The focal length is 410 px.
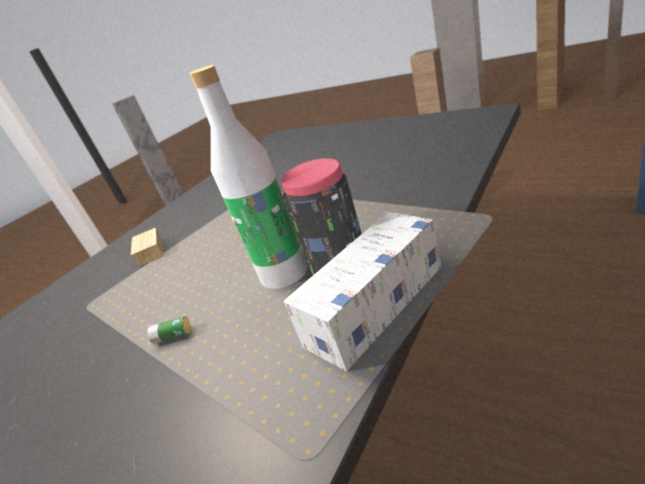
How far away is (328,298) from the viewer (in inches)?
16.96

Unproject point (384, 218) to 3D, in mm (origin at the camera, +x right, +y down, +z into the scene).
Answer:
(80, -31, 538)

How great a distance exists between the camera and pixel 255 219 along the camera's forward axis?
1.780ft

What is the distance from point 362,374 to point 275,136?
1021 millimetres

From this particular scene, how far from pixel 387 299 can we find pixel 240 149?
25.2 centimetres

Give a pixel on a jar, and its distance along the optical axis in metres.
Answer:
(321, 210), 0.511 metres

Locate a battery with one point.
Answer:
[169,330]

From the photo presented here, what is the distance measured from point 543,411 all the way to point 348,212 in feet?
3.00

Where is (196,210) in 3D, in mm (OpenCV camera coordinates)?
(-293, -74, 963)

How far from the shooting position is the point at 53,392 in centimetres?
54.6

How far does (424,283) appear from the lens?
516mm

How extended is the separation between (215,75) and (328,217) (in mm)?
213

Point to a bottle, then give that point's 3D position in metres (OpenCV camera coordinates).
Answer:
(250,189), at (-0.091, -0.066, 0.523)

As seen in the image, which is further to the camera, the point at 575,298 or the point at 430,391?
the point at 575,298

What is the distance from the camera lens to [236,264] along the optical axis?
69.3cm

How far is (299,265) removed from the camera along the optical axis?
23.68 inches

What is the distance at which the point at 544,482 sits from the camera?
0.95 metres

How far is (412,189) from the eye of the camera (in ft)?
2.45

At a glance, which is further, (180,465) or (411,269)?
(411,269)

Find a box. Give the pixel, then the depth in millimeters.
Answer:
(364,288), 432 millimeters
